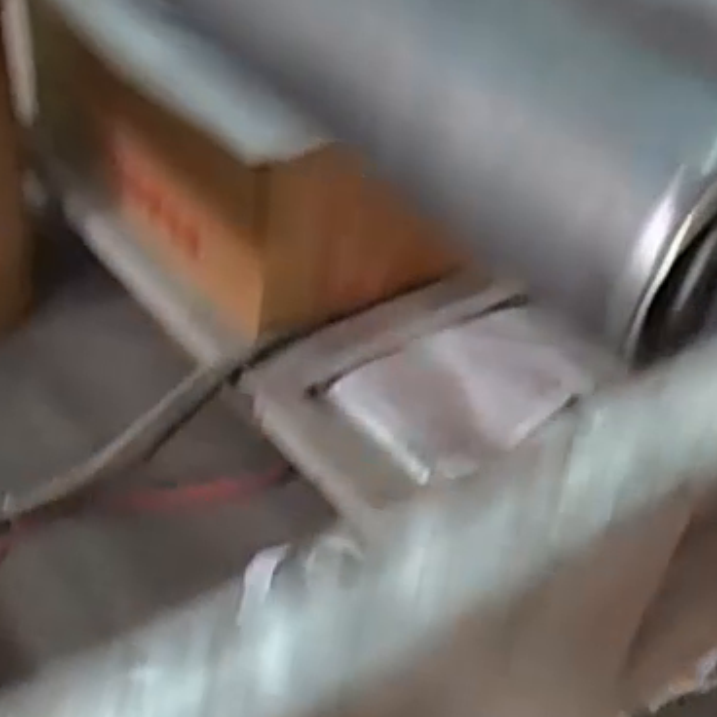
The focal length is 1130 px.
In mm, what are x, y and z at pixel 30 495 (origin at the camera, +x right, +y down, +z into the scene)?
(-298, 124, 1003)

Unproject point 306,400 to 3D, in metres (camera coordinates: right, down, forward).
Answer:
(-0.047, 0.038, 1.018)

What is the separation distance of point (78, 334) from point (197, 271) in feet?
0.576

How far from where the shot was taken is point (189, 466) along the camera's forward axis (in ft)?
3.465

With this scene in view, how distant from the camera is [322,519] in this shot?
105.6 cm

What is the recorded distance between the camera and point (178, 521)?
3.296 feet

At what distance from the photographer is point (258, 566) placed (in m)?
0.819

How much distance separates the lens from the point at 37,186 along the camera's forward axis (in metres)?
1.383

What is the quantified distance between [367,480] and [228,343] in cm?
18.9

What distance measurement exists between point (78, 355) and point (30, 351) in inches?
1.96

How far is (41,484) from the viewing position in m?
1.009

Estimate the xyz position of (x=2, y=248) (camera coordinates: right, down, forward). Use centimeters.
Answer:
(-34.3, -10.5, 108.5)

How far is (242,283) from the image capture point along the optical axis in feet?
3.434

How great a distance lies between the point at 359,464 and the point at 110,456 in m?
0.223

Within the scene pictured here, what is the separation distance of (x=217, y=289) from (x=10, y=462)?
0.823 feet

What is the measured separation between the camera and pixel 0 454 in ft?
3.378

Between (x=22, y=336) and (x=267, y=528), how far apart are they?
34.0 centimetres

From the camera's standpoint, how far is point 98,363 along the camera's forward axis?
1.176 metres
